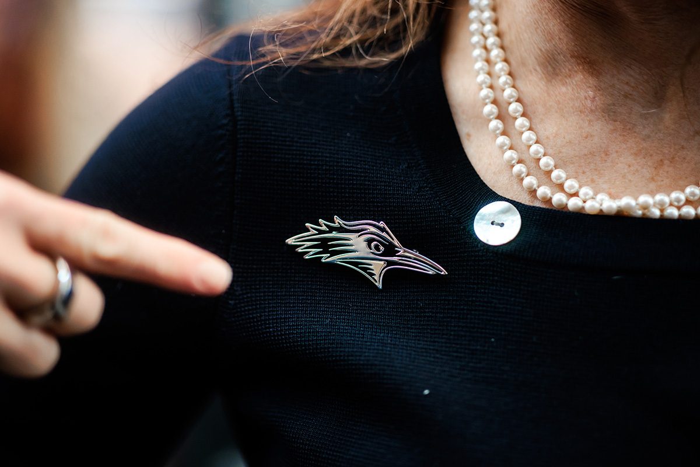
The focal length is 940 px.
Quick check: width of the white button on shirt @ column 497, row 223, in millimeters? Roughly is fine. Return JSON. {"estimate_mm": 20}
Which has the bigger maximum extent, the metallic bird pin @ column 360, row 248 or the silver ring @ column 62, row 290? Return JSON. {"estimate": "metallic bird pin"}
